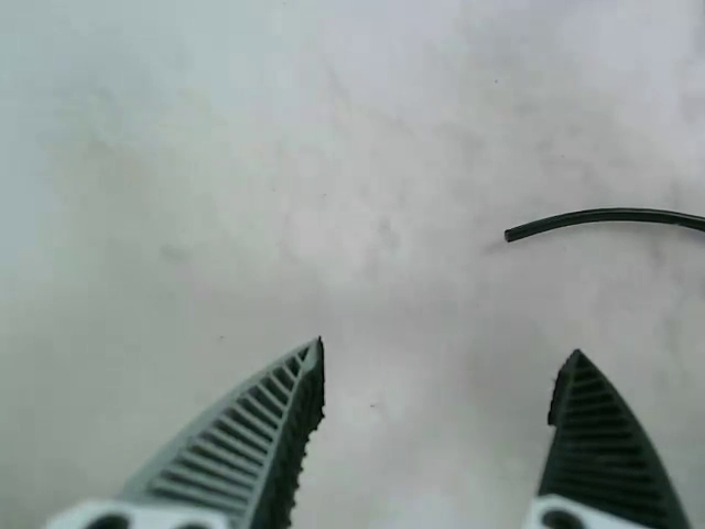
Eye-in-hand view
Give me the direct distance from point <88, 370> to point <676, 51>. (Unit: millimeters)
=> ~233 millimetres.
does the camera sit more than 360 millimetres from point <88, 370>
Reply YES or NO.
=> NO.
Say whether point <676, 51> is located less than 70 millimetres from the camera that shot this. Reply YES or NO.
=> NO.
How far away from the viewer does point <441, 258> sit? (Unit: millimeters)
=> ~169 millimetres.
